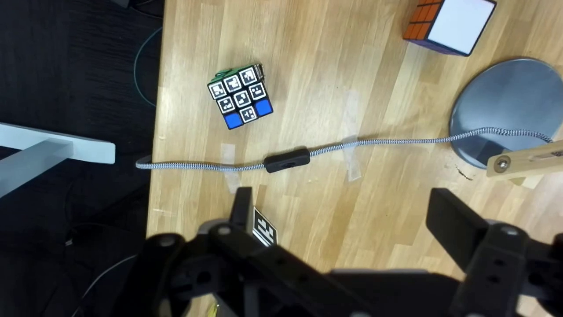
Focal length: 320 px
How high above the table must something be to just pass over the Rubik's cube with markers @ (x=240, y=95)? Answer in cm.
The top of the Rubik's cube with markers @ (x=240, y=95) is 5.7 centimetres above the table.
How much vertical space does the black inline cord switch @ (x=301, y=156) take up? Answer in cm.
The black inline cord switch @ (x=301, y=156) rises 2.0 centimetres from the table.
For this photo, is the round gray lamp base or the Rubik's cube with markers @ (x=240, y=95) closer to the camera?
The nearer to the camera, of the round gray lamp base and the Rubik's cube with markers @ (x=240, y=95), is the Rubik's cube with markers.
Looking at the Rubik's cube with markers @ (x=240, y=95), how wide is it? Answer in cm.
A gripper closing on the Rubik's cube with markers @ (x=240, y=95) needs an opening of about 5.4 centimetres.
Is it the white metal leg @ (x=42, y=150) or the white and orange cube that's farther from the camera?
Measured from the camera, the farther of the white metal leg @ (x=42, y=150) and the white and orange cube is the white metal leg.
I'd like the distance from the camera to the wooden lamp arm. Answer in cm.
From the look of it, the wooden lamp arm is 33.5 centimetres from the camera.
